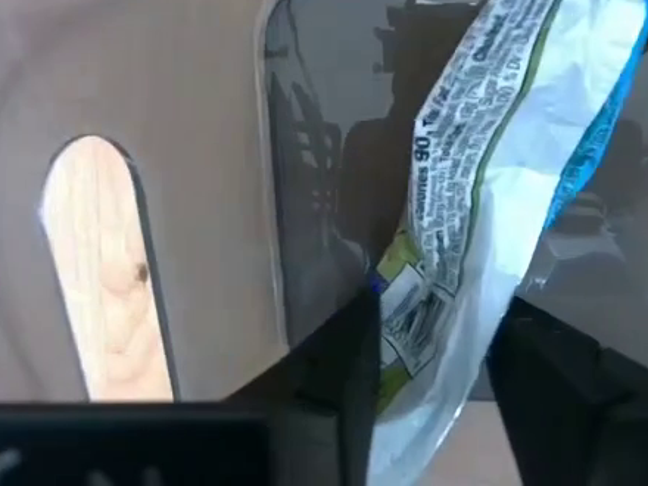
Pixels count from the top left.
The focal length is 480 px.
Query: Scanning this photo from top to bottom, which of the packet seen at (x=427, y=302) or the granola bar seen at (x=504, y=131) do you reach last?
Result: the packet
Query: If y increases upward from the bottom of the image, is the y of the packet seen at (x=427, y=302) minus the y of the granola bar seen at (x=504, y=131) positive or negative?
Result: negative
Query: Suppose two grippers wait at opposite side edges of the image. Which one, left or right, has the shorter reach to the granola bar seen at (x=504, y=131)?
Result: right
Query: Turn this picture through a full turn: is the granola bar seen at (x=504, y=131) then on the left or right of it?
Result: right
